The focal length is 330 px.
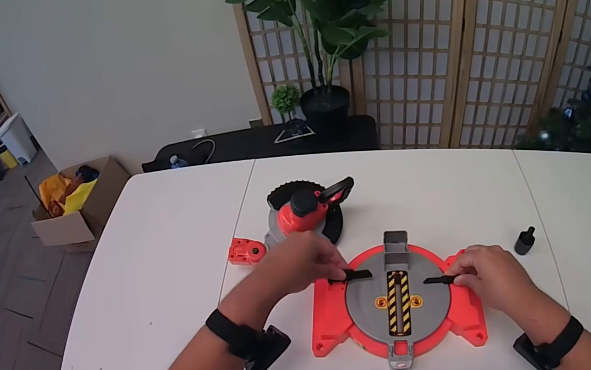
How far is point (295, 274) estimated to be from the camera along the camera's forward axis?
15.23 inches

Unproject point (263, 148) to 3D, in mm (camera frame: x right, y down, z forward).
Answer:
(-129, -144, 1312)

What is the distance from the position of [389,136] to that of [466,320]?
1109 millimetres

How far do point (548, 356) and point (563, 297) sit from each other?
0.207 m

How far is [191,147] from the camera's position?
141.5 cm

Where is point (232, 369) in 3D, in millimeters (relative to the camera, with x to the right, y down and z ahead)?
(-80, 200, 327)

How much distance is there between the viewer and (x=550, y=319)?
0.869ft

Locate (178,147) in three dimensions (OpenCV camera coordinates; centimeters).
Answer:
(-55.8, -18.3, 149.6)

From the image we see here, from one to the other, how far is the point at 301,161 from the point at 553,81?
3.703 ft

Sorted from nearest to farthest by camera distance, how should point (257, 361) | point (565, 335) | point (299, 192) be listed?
1. point (565, 335)
2. point (257, 361)
3. point (299, 192)

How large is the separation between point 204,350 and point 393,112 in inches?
47.72

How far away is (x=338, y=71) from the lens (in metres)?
1.217

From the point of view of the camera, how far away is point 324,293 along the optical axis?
1.544 feet

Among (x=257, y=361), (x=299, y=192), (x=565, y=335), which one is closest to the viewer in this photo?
(x=565, y=335)

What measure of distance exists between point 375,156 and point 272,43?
2.410 ft

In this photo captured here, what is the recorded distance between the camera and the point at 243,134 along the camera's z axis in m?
1.512

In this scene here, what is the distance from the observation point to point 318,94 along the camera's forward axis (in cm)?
118.6

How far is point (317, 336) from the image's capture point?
0.434 m

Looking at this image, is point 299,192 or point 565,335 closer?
point 565,335

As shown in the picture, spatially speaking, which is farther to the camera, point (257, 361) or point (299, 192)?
point (299, 192)

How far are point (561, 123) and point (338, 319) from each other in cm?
111.9

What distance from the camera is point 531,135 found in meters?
1.078
